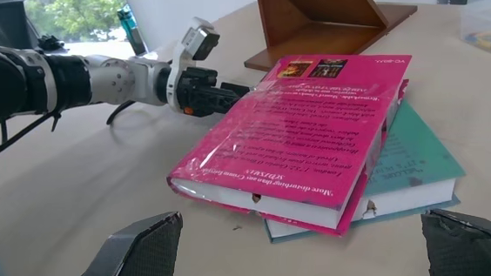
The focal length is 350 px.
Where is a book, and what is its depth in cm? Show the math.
Position in the image: (416, 172)
Edges: (378, 160), (453, 192)
Apparent size = √((453 − 378)² + (192 − 160)²) = 82 px
Actual size ≈ 6.5 cm
Distance from the camera = focal length × actual size / apparent size = 350 × 6.5 / 82 = 27.7 cm
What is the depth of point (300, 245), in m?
0.283
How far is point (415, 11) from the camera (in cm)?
62.5
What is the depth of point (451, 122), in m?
0.350
